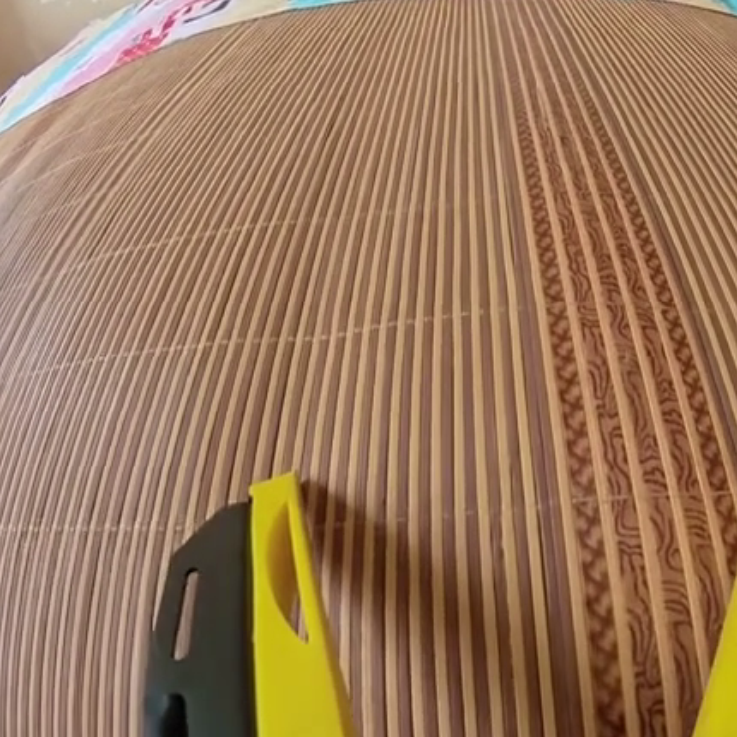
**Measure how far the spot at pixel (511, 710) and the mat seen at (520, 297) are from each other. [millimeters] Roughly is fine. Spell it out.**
One hundred seventy-one millimetres

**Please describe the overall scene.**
A brown and tan striped mat with a patterned decorative band on the right side fills most of the view. Multicoloured fabric is visible beyond its far edge, and part of a plain beige surface appears in the upper left corner. Yellow gripper fingers, one with a black part attached, extend over the mat from the bottom of the photo, and no object is held between them.

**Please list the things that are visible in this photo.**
The photo shows a brown striped mat, a multicoloured fabric along the top edge, and the yellow and black parts of a gripper.

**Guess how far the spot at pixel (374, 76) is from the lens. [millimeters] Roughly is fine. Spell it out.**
Four hundred five millimetres

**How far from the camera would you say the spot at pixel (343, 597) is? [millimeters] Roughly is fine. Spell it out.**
One hundred fifty-four millimetres

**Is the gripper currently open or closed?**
The gripper is open.

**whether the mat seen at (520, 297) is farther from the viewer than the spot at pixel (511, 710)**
Yes

